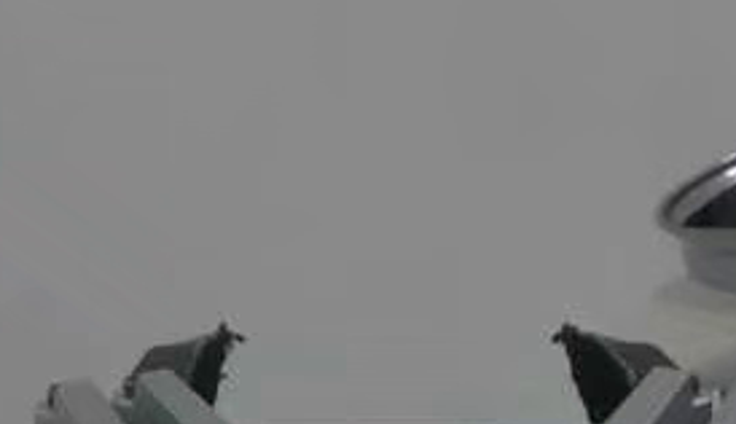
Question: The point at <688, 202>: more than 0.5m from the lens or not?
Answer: No

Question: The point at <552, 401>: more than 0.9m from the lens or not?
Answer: No

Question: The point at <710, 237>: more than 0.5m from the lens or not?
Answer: No

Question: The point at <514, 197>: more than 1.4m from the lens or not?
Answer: No

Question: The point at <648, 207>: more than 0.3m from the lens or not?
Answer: Yes

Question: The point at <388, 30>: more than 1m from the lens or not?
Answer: No

